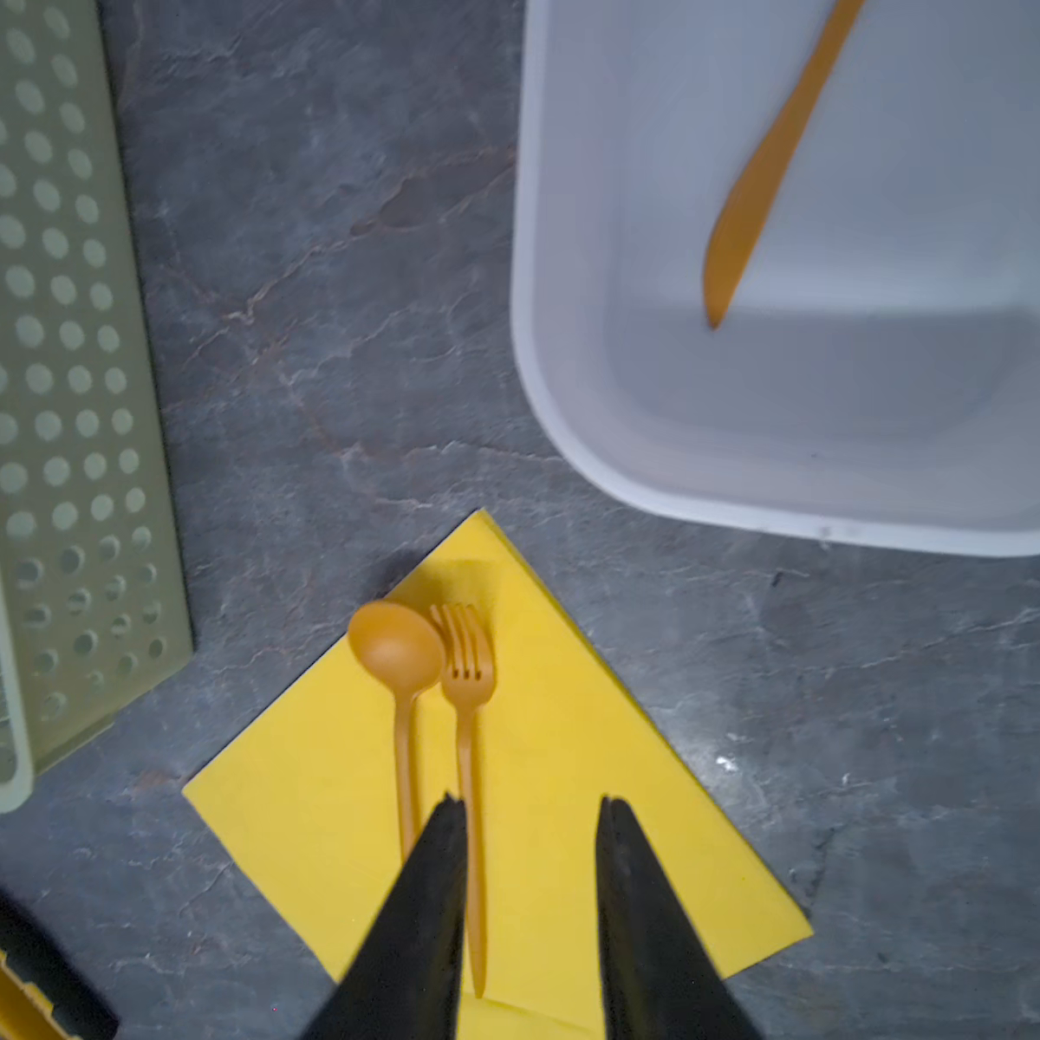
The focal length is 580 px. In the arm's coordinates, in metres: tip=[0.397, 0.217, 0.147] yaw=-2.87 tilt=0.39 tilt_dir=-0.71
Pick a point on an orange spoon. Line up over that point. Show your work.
Orange spoon: at (395, 640)
Going straight down, the gripper lands at: (601, 588)
Error right in the image ≈ -0.078 m
Error up in the image ≈ -0.019 m
Image right, in the arm's axes = (cos(yaw), sin(yaw)) = (cos(-2.87), sin(-2.87)) = (-0.963, -0.268)
Image up, in the arm's axes = (-sin(yaw), cos(yaw)) = (0.268, -0.963)
Move = error right × image right + error up × image up = -0.078 × (-0.963, -0.268) + (-0.019) × (0.268, -0.963) = (0.070, 0.039) m
Goal = tip + move = (0.397, 0.217) + (0.070, 0.039) = (0.467, 0.256) m
Length of the move = √(0.070² + 0.039²) = 0.080 m
Lined up before moving (within 0.02 m)? 0.080 ≥ 0.02, so no
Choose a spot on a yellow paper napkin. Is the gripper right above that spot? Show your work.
Yellow paper napkin: at (291, 796)
Going straight down, the gripper lands at: (601, 588)
Error right in the image ≈ -0.141 m
Error up in the image ≈ -0.101 m
Image right, in the arm's axes = (cos(yaw), sin(yaw)) = (cos(-2.87), sin(-2.87)) = (-0.963, -0.268)
Image up, in the arm's axes = (-sin(yaw), cos(yaw)) = (0.268, -0.963)
Move = error right × image right + error up × image up = -0.141 × (-0.963, -0.268) + (-0.101) × (0.268, -0.963) = (0.109, 0.135) m
Goal = tip + move = (0.397, 0.217) + (0.109, 0.135) = (0.506, 0.352) m
Length of the move = √(0.109² + 0.135²) = 0.174 m
Lined up (within 0.02 m)? 0.174 ≥ 0.02, so no
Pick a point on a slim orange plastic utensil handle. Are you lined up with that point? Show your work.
Slim orange plastic utensil handle: at (742, 218)
Going straight down, the gripper lands at: (601, 588)
Error right in the image ≈ 0.044 m
Error up in the image ≈ 0.121 m
Image right, in the arm's axes = (cos(yaw), sin(yaw)) = (cos(-2.87), sin(-2.87)) = (-0.963, -0.268)
Image up, in the arm's axes = (-sin(yaw), cos(yaw)) = (0.268, -0.963)
Move = error right × image right + error up × image up = 0.044 × (-0.963, -0.268) + 0.121 × (0.268, -0.963) = (-0.010, -0.128) m
Goal = tip + move = (0.397, 0.217) + (-0.010, -0.128) = (0.387, 0.089) m
Length of the move = √((-0.010)² + (-0.128)²) = 0.128 m
Lined up (within 0.02 m)? 0.128 ≥ 0.02, so no
